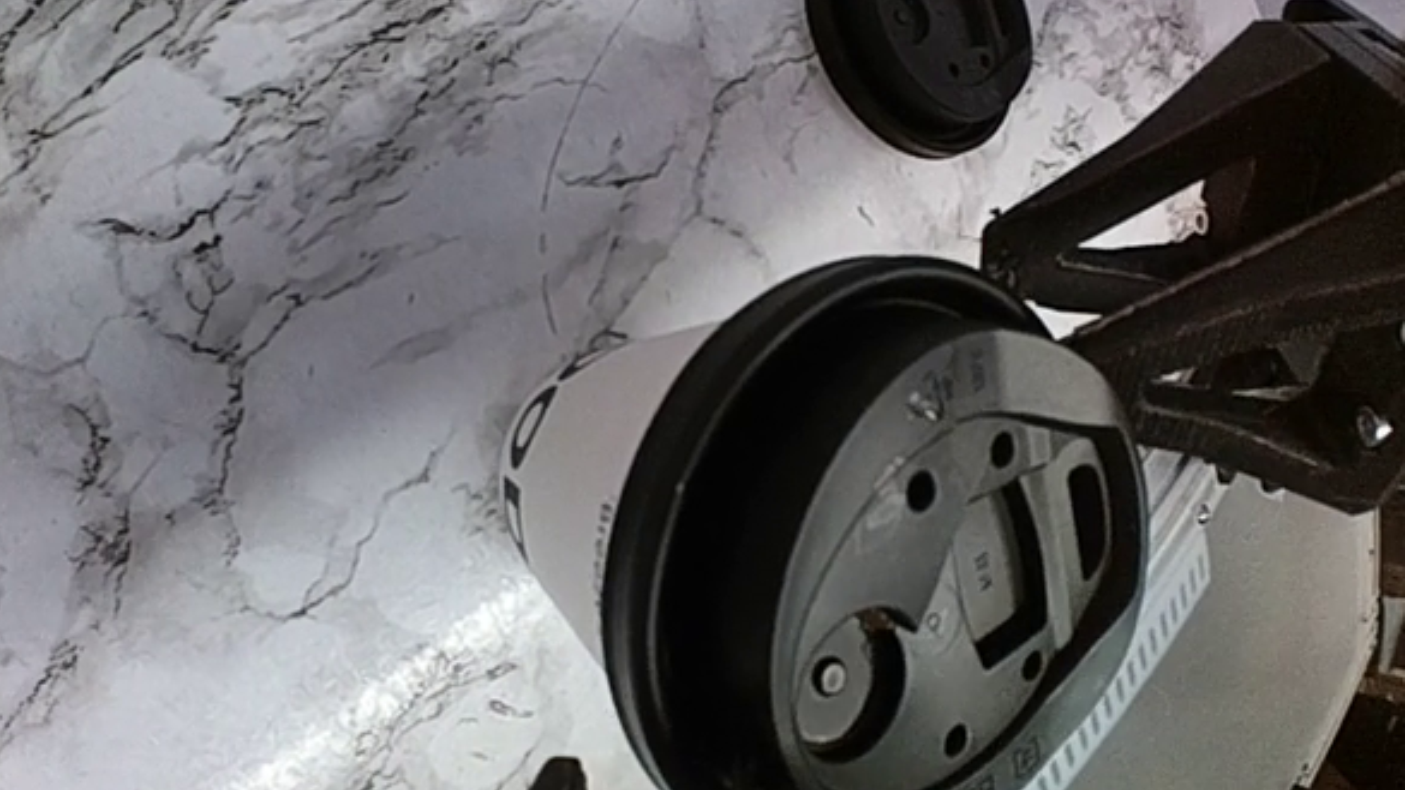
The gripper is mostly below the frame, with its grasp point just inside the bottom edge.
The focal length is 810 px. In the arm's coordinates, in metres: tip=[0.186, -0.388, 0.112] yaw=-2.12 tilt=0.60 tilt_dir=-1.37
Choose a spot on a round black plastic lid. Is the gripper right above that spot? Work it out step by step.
Round black plastic lid: at (916, 3)
Going straight down, the gripper lands at: (658, 788)
Error right in the image ≈ 0.135 m
Error up in the image ≈ 0.158 m
Image right, in the arm's axes = (cos(yaw), sin(yaw)) = (cos(-2.12), sin(-2.12)) = (-0.522, -0.853)
Image up, in the arm's axes = (-sin(yaw), cos(yaw)) = (0.853, -0.522)
Move = error right · image right + error up · image up = 0.135 · (-0.522, -0.853) + 0.158 · (0.853, -0.522) = (0.064, -0.198) m
New position = tip + move = (0.186, -0.388) + (0.064, -0.198) = (0.250, -0.586) m
Distance to move = √(0.064² + (-0.198)²) = 0.208 m
Lined up (within 0.02 m)? 0.208 ≥ 0.02, so no
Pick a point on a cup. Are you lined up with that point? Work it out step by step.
Cup: at (836, 524)
Going straight down, the gripper lands at: (658, 788)
Error right in the image ≈ 0.013 m
Error up in the image ≈ 0.036 m
Image right, in the arm's axes = (cos(yaw), sin(yaw)) = (cos(-2.12), sin(-2.12)) = (-0.522, -0.853)
Image up, in the arm's axes = (-sin(yaw), cos(yaw)) = (0.853, -0.522)
Move = error right · image right + error up · image up = 0.013 · (-0.522, -0.853) + 0.036 · (0.853, -0.522) = (0.024, -0.030) m
New position = tip + move = (0.186, -0.388) + (0.024, -0.030) = (0.210, -0.418) m
Distance to move = √(0.024² + (-0.030)²) = 0.038 m
Lined up (within 0.02 m)? 0.038 ≥ 0.02, so no
